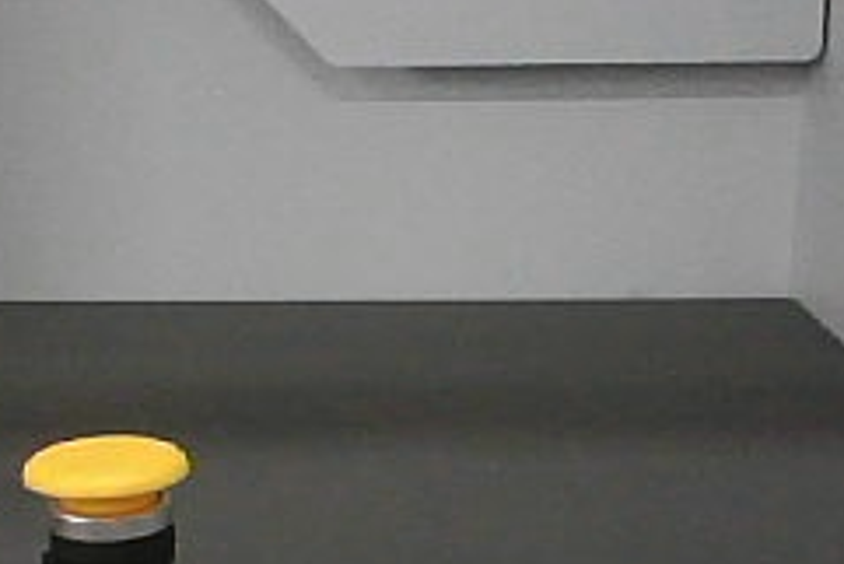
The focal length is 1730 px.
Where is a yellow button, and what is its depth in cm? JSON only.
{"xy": [110, 474], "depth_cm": 39.7}
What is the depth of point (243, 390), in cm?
78.4
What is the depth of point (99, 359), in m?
0.838
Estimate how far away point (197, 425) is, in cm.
72.8
